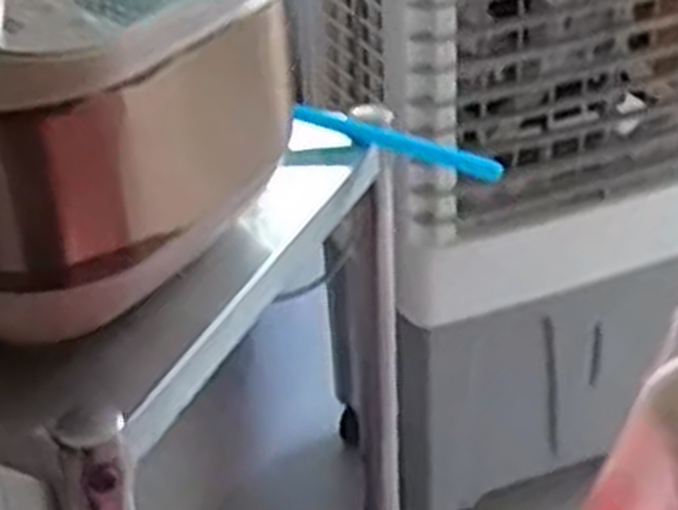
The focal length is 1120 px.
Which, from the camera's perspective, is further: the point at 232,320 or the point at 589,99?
the point at 589,99

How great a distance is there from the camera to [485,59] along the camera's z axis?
125.0 centimetres

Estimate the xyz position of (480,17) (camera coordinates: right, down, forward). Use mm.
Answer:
(151, -255, 1216)

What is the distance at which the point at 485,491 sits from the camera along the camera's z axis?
1.58 m

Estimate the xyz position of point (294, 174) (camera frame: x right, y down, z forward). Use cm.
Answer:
(-3.0, -5.5, 76.9)

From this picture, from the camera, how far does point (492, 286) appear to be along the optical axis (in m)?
1.38

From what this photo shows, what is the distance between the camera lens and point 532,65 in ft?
4.21

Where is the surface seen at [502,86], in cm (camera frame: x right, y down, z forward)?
(18.1, -18.9, 127.9)

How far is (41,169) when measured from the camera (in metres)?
0.51

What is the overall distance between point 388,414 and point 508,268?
15.93 inches

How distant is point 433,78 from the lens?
1198 millimetres

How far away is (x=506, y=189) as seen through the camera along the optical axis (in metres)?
1.34

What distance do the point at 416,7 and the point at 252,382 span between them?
81.8 centimetres

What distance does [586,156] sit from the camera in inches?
53.76

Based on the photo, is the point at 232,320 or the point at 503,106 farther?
the point at 503,106

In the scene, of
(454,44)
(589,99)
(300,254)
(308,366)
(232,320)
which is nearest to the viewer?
(232,320)

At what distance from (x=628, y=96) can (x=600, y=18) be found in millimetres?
114

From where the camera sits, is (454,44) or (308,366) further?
(308,366)

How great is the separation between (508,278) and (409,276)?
0.13 m

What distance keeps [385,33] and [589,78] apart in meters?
0.25

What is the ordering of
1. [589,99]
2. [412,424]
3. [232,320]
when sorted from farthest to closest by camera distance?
[412,424], [589,99], [232,320]

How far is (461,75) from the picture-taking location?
125.8 cm

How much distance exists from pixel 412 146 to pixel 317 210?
0.09 metres
